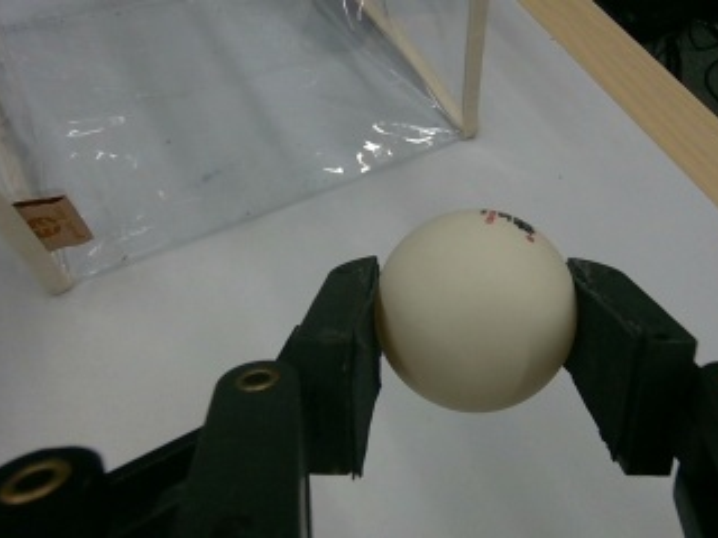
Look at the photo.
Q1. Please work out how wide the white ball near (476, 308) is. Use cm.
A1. 3.5 centimeters.

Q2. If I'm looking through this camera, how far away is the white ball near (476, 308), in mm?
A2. 80 millimeters.

